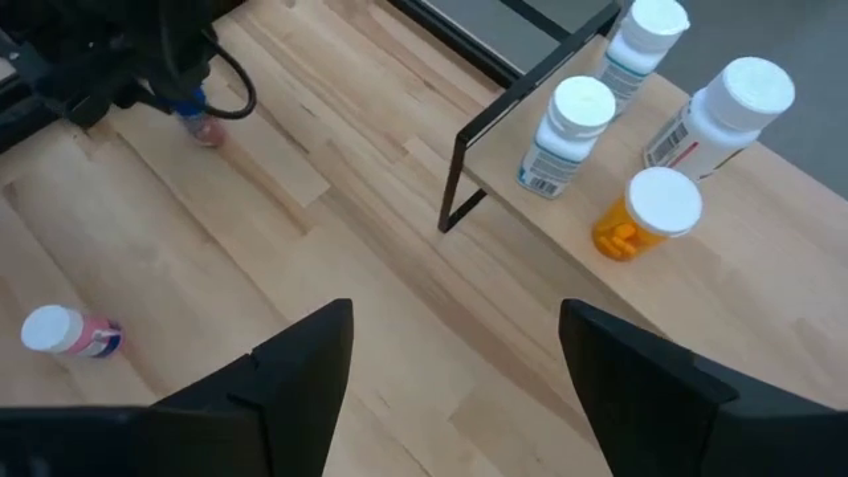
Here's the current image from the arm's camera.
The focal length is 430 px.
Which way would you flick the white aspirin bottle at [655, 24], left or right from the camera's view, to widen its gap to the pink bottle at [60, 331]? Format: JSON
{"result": "right"}
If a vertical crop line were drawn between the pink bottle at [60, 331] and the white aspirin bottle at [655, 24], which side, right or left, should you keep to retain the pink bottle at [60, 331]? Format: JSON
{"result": "left"}
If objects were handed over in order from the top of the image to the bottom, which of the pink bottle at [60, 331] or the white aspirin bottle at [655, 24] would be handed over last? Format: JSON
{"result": "the pink bottle"}
